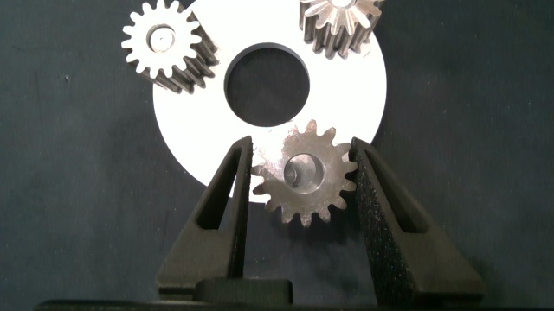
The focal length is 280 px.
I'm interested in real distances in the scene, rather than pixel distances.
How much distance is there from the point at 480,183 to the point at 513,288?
0.06m

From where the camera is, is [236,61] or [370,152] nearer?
[370,152]

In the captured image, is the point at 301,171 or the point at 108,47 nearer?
the point at 301,171

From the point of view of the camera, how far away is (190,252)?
0.230ft

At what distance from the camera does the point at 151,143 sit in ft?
0.58

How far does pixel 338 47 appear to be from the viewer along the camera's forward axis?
16.3 cm

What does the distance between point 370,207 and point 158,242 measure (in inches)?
5.29

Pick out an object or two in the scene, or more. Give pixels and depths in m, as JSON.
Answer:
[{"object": "small metal gear", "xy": [302, 175], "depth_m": 0.113}]

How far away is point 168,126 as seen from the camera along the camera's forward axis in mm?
173

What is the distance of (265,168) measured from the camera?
4.26 inches

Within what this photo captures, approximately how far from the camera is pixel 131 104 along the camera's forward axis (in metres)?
0.18

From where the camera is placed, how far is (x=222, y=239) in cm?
7.3

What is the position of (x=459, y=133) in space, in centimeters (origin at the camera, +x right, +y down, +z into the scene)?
(11.1, -1.3, 17.0)

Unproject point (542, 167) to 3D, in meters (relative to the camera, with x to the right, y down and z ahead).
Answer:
(0.159, 0.007, 0.166)

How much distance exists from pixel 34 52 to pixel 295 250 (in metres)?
0.21

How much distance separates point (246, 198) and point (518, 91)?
182 millimetres

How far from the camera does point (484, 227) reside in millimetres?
166
